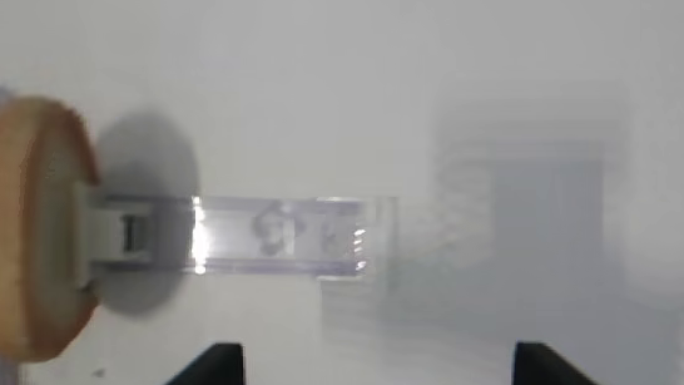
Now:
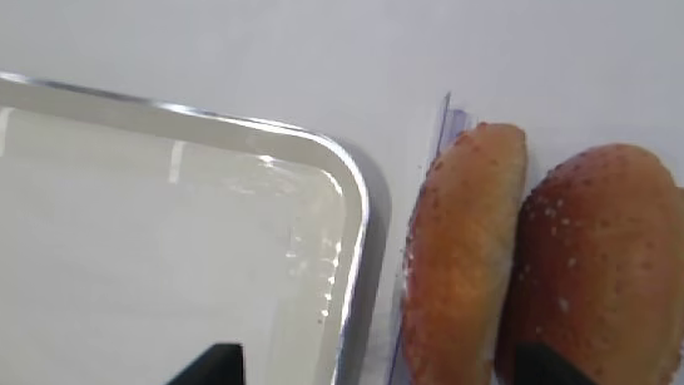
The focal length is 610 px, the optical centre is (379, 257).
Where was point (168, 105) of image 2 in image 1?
out of view
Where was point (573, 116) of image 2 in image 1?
[99, 74]
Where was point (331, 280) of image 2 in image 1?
out of view
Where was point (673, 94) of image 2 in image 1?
[185, 42]
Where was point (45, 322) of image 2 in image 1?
out of view
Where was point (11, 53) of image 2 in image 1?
out of view
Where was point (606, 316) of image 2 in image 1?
out of view
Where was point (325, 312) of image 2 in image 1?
out of view
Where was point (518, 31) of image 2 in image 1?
[34, 5]
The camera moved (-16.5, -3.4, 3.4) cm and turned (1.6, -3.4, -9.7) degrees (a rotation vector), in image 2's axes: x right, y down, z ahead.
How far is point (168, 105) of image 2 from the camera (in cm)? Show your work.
In image 1: out of view, so can't triangulate
Estimated depth: about 23.1 cm
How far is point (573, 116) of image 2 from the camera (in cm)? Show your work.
In image 1: (99, 74)
Lens distortion: small
Without the rotation = (99, 74) rotated by (-1.6, 3.4, 9.7) degrees = (176, 56)
Shift in x = 176 - 573 = -397 px
Pixels from centre = 176 - 379 = -203 px
Depth = (focal length * move right - pixels from centre * move ahead) / shift = (610 * (-16.5) - (-203) * 3.4) / (-397) = (-10065 - (-690.2)) / (-397) = -9374.8 / (-397) = 23.6 cm
